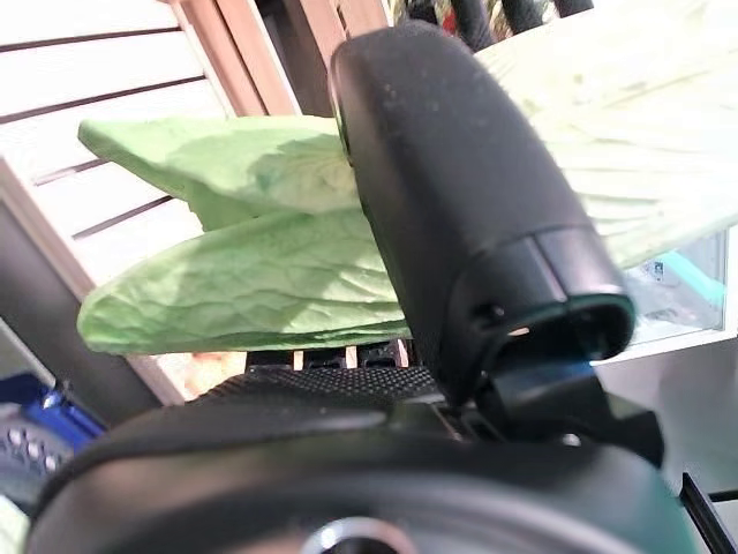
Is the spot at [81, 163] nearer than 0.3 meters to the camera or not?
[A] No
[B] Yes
A
